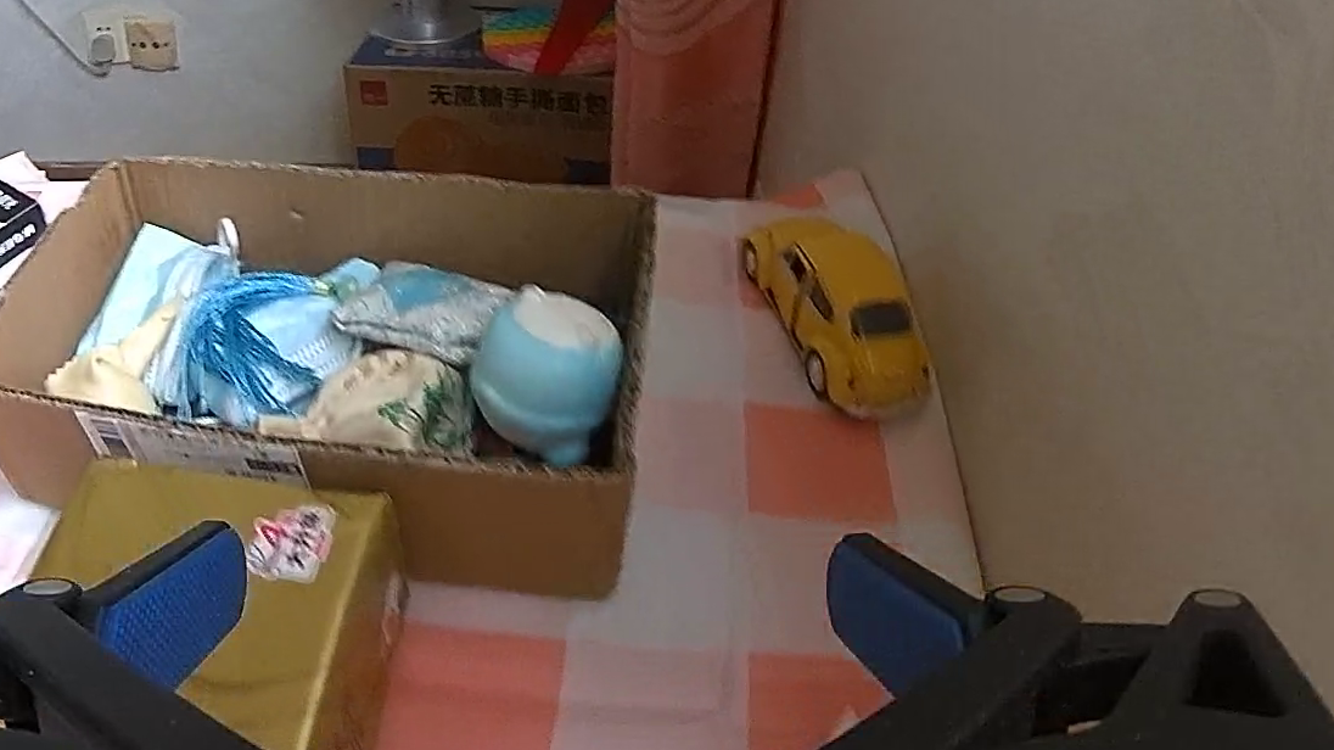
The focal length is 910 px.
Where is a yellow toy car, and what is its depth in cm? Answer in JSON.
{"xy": [838, 290], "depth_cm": 33.9}
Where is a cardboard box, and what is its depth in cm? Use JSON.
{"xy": [480, 521], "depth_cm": 25.1}
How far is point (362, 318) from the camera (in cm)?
30.8
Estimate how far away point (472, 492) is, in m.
0.242
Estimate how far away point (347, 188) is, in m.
0.345
